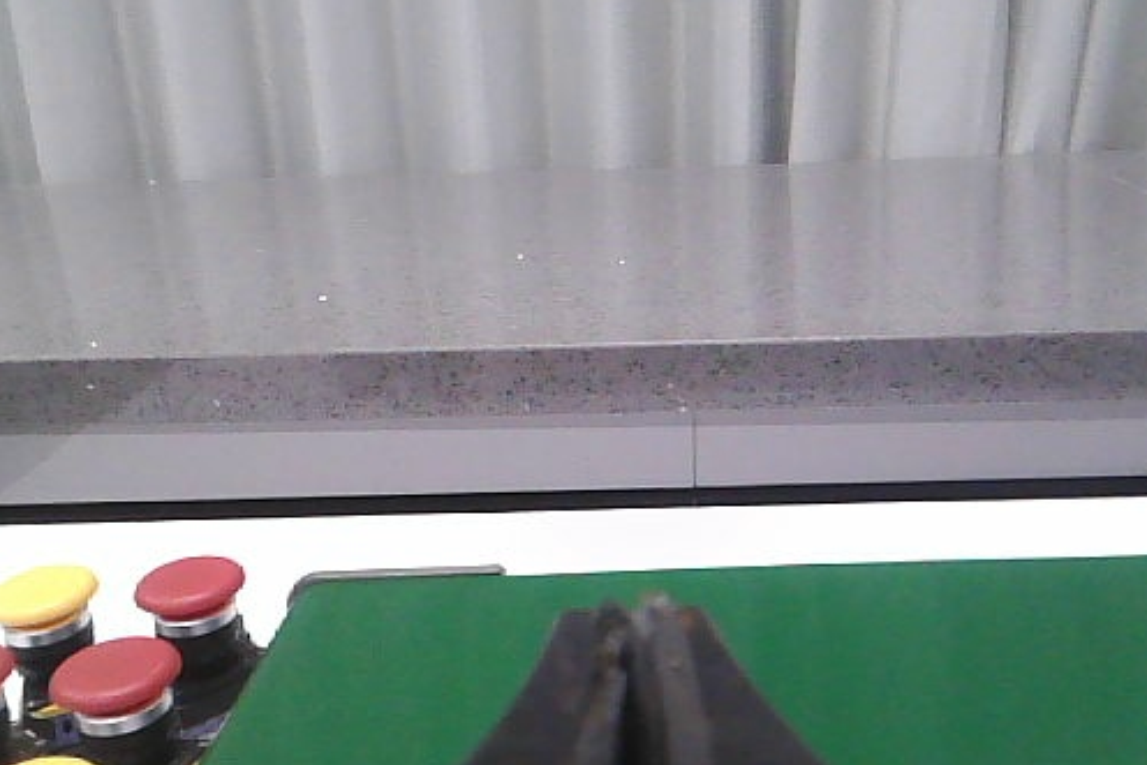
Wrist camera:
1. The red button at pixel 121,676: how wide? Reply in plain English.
The red button at pixel 121,676 has a width of 3.7 cm.
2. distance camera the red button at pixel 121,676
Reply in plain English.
The distance between the lens and the red button at pixel 121,676 is 35.8 cm.
